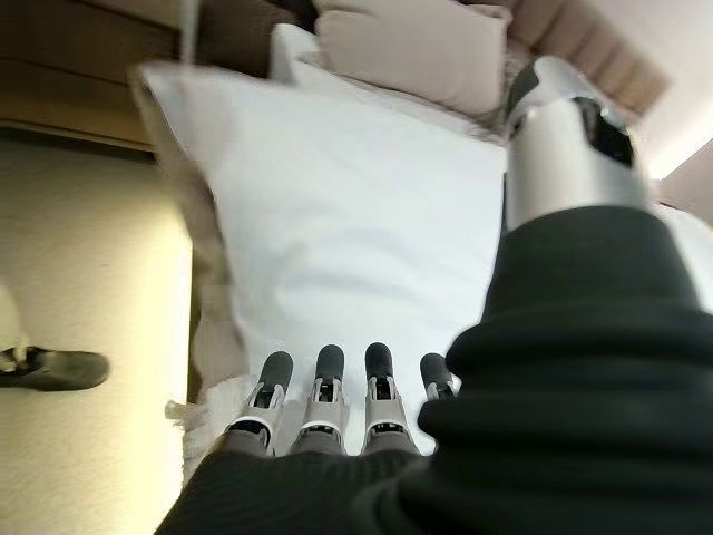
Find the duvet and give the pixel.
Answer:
[357, 222]

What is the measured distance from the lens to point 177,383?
0.586 meters

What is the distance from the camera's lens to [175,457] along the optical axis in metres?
0.518
